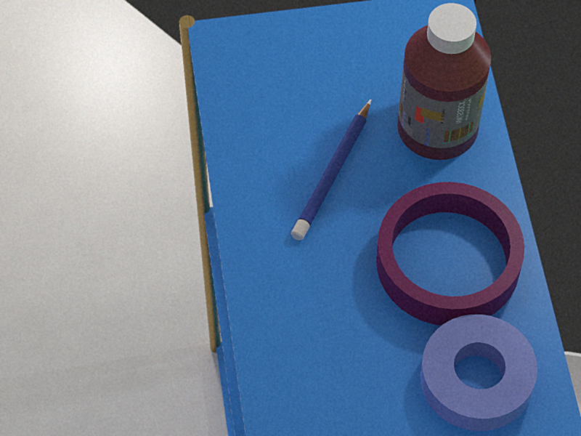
From the lens, point column 526, row 393 is about 99.2 centimeters away.
distance from the pen seen at column 330, row 174 to the bottle seen at column 444, row 84 is roughly 10.5 centimeters
In camera coordinates, the bottle seen at column 444, row 84 has a depth of 103.0 centimeters.
